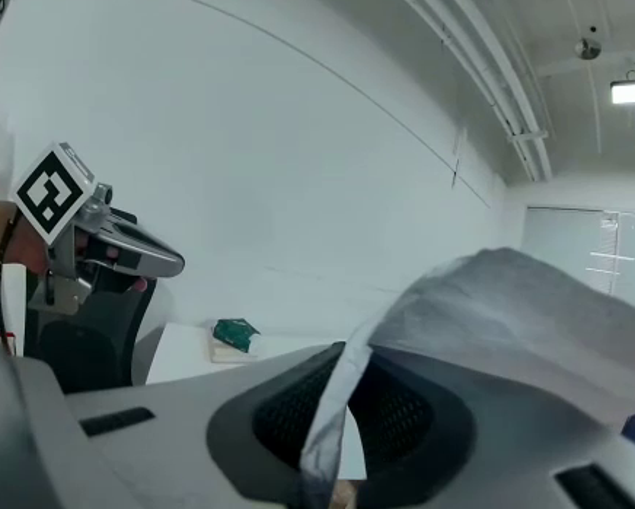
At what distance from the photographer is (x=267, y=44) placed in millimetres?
811

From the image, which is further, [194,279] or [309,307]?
[309,307]

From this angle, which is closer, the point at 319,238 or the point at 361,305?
the point at 319,238

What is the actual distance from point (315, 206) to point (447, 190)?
1223mm

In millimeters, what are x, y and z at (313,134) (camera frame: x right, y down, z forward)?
(-29, -595, 1013)

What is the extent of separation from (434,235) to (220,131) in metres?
1.572

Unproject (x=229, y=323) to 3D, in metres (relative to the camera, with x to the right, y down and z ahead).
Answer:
(-0.327, 0.252, 0.787)

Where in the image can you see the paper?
(564,318)

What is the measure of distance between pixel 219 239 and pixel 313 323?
64.0 cm

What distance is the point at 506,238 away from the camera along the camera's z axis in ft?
7.039

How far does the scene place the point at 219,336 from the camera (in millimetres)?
777

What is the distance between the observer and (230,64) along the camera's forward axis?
30.46 inches

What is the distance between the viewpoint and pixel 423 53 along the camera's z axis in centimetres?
125.7

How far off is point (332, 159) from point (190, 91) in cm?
74.0

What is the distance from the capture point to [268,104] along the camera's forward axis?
891 mm

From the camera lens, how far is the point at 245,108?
0.853 metres

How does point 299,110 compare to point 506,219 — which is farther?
point 506,219

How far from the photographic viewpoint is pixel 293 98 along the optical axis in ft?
3.051
